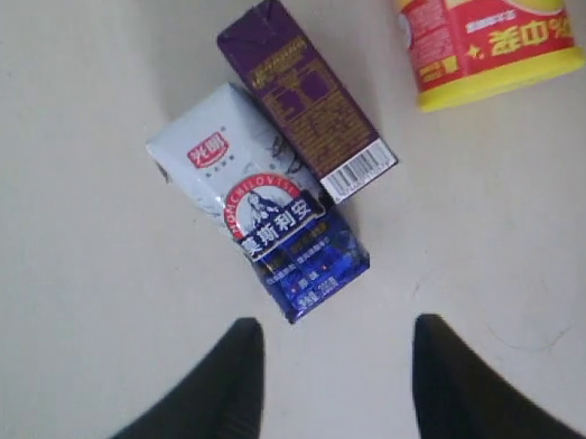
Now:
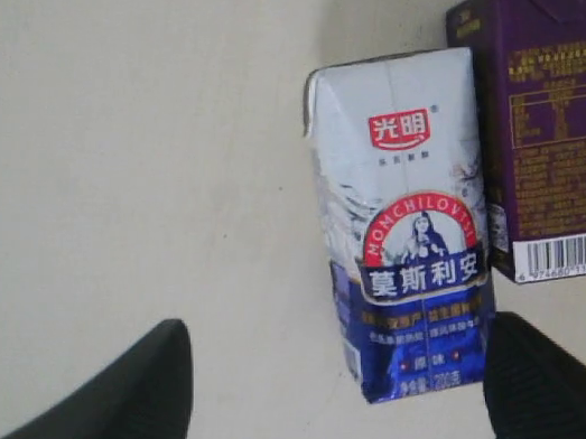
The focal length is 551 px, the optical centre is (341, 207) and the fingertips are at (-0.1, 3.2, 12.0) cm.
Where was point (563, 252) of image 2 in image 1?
[352, 171]
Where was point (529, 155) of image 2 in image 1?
[296, 125]
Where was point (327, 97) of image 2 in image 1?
[159, 154]
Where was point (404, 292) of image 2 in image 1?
[266, 245]
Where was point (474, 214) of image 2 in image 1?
[289, 176]
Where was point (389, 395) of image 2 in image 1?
[299, 313]
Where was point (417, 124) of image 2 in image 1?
[217, 142]
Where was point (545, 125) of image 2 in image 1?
[294, 103]
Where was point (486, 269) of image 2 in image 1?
[321, 204]
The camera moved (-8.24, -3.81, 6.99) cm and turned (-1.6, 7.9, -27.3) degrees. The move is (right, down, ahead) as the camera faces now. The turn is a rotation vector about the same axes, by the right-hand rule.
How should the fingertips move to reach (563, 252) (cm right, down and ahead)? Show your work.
In image 1: (352, 171)
Lens distortion: small
With the camera's turn undone = (352, 171) rotated by (1.6, -7.9, 27.3) degrees = (298, 147)
Disparity in x = 298 - 563 = -265 px
Pixels from centre = 298 - 341 = -43 px
Depth = (focal length * move right - pixels from centre * move ahead) / disparity = (551 * (-8.24) - (-43) * 6.99) / (-265) = (-4540.24 - (-300.57)) / (-265) = -4239.67 / (-265) = 16.0 cm
Right of the camera = (x - centre x) * depth / focal length = (563 - 341) * 16.0 / 551 = 6.4 cm
Down from the camera = (y - centre y) * depth / focal length = (252 - 207) * 16.0 / 551 = 1.3 cm
Offset = (right, down, depth) - fingertips = (6.4, 1.3, 16.0) - (-0.1, 3.2, 12.0) = (6.5, -1.9, 4.0) cm
Between the fingers? no
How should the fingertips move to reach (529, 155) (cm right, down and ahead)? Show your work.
In image 1: (296, 125)
Lens distortion: small
With the camera's turn undone = (296, 125) rotated by (1.6, -7.9, 27.3) degrees = (268, 79)
Disparity in x = 268 - 529 = -261 px
Pixels from centre = 268 - 341 = -73 px
Depth = (focal length * move right - pixels from centre * move ahead) / disparity = (551 * (-8.24) - (-73) * 6.99) / (-261) = (-4540.24 - (-510.27)) / (-261) = -4029.97 / (-261) = 15.4 cm
Right of the camera = (x - centre x) * depth / focal length = (529 - 341) * 15.4 / 551 = 5.3 cm
Down from the camera = (y - centre y) * depth / focal length = (155 - 207) * 15.4 / 551 = -1.5 cm
Offset = (right, down, depth) - fingertips = (5.3, -1.5, 15.4) - (-0.1, 3.2, 12.0) = (5.4, -4.7, 3.4) cm
Between the fingers? no
